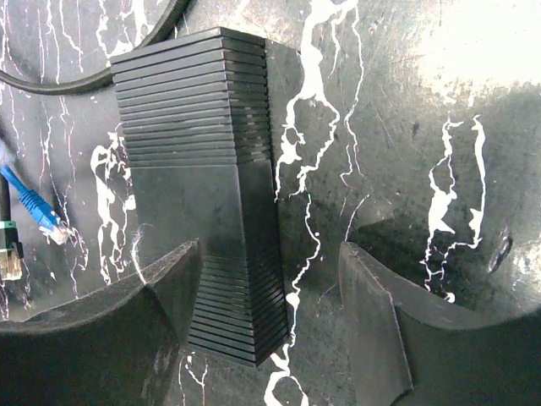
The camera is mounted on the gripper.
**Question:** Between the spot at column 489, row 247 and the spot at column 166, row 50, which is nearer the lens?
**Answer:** spot at column 489, row 247

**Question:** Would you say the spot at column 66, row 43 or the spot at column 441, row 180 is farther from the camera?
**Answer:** spot at column 66, row 43

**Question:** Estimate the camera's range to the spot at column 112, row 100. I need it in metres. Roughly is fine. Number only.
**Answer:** 0.21

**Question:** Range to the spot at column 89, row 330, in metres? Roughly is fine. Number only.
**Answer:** 0.07

